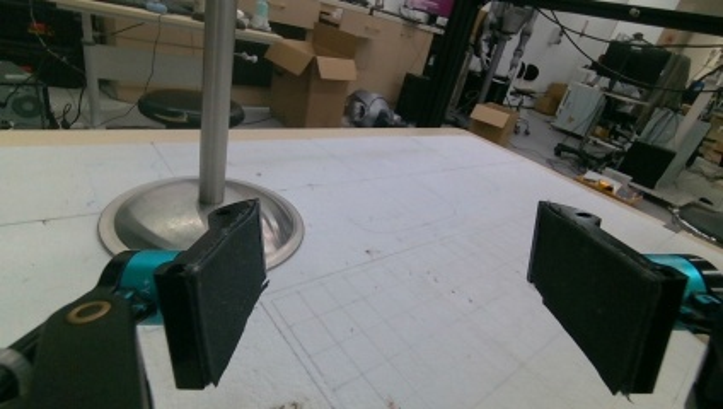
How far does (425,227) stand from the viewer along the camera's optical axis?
37.4 cm

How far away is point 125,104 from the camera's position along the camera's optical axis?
77.65 inches

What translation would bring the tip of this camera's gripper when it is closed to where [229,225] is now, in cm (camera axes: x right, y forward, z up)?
(-3.9, -3.2, 0.3)

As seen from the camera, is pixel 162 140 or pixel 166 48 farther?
pixel 166 48

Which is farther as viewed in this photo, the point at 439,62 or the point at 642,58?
the point at 642,58

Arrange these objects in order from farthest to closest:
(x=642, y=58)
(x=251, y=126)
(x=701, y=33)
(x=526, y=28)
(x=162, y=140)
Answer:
(x=526, y=28)
(x=642, y=58)
(x=251, y=126)
(x=701, y=33)
(x=162, y=140)

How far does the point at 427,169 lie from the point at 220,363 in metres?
0.475

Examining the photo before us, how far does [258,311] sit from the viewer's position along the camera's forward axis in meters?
0.230

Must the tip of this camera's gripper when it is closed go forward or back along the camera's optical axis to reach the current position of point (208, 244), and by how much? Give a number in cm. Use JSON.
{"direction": "back", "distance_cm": 4.1}

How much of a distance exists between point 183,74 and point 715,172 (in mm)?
4742

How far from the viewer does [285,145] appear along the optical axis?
48.4cm

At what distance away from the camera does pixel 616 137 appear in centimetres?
370.4

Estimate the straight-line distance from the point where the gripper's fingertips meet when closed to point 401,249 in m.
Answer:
0.219

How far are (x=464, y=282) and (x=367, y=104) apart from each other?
244.5 centimetres

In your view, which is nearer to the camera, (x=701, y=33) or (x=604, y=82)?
(x=701, y=33)

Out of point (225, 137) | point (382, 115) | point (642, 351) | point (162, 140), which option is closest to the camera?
point (642, 351)

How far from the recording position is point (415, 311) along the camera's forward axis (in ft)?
0.858

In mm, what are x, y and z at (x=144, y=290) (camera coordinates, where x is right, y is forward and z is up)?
(-43, 74, -17)

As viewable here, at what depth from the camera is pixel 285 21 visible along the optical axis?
256.0cm

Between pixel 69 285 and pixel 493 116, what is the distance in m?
3.007

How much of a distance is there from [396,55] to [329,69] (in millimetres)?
1200

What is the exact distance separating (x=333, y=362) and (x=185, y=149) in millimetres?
306

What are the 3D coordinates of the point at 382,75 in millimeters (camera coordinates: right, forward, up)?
(182, 3168, 1102)

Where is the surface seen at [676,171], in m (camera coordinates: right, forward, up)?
(2.563, 2.989, 0.270)

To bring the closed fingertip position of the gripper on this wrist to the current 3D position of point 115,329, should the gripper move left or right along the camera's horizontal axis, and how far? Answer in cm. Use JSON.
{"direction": "left", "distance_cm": 4.6}

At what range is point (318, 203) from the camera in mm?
367

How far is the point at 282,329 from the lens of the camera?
0.221 meters
